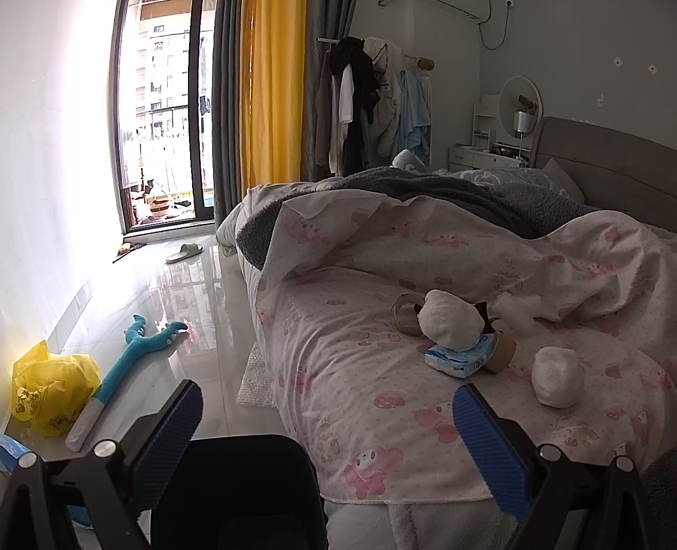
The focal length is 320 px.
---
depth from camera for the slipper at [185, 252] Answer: 173.1 cm
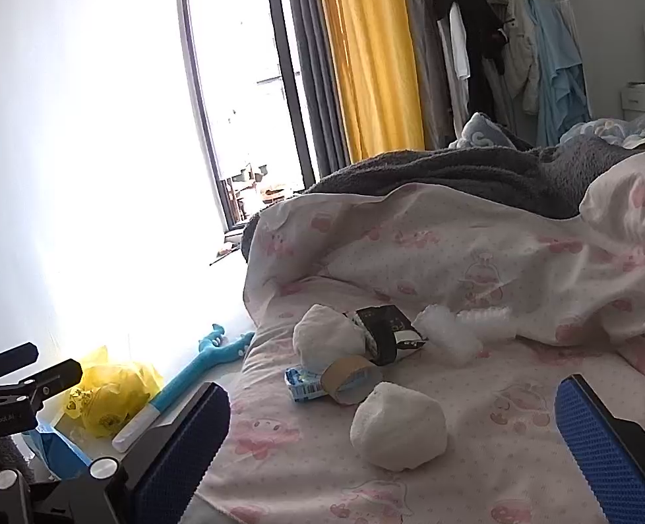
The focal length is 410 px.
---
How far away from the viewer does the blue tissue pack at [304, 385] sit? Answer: 35.1 cm
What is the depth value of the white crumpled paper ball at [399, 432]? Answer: 25.6 cm
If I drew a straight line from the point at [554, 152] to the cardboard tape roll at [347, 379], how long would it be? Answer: 51.7 cm
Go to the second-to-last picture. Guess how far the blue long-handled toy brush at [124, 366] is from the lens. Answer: 82.7 cm
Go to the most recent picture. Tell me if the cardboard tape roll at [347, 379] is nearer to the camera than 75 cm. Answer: Yes
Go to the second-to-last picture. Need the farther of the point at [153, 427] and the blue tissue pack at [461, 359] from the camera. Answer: The blue tissue pack at [461, 359]
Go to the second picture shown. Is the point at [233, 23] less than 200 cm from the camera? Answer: No
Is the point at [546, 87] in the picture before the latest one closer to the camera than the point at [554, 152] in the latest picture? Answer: No
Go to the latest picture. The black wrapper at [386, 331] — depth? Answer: 39.7 cm
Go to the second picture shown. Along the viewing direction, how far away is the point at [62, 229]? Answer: 121.5 cm
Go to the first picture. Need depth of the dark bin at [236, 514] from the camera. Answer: 46.8 cm
